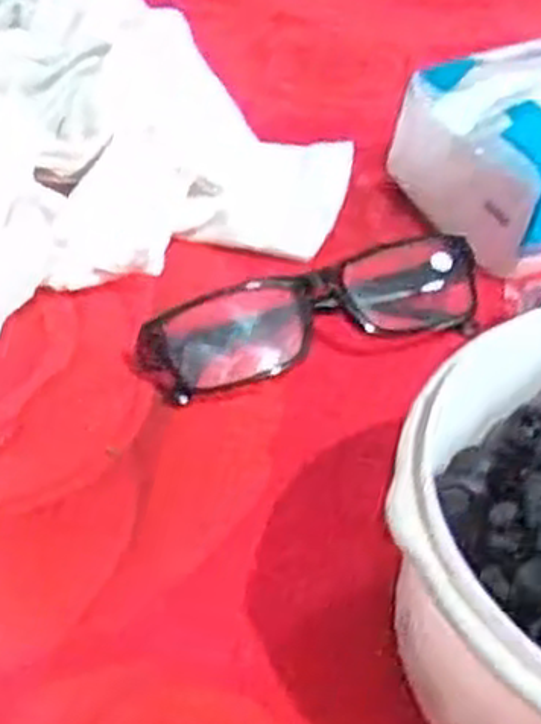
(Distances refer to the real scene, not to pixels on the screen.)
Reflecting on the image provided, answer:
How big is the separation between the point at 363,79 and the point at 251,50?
0.067m

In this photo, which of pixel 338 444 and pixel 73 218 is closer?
pixel 338 444

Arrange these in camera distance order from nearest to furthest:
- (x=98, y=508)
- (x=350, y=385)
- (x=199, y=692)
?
(x=199, y=692) → (x=98, y=508) → (x=350, y=385)

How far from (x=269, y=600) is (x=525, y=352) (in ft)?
0.355

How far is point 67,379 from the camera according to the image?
1.318 feet

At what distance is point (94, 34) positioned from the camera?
0.482 metres

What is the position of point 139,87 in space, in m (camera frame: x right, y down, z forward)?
(-0.054, -0.109, 0.453)

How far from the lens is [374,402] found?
404 millimetres

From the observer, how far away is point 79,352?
16.30 inches

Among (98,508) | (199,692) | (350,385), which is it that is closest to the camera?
(199,692)

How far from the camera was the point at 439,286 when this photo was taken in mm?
456

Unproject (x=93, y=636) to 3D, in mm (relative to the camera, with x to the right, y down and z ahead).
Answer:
(-54, 84, 322)

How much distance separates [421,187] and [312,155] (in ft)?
0.203

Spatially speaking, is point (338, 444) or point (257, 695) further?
point (338, 444)

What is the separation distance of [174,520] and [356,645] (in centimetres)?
7.5

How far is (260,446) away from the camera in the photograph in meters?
0.384

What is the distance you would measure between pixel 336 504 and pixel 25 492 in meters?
0.106

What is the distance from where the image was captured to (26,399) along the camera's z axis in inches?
15.41

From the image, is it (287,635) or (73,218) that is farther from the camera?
(73,218)

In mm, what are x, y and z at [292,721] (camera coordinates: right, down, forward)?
(7, 104, 307)

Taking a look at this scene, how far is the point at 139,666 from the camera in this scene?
316 mm

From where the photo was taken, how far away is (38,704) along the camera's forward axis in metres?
0.300
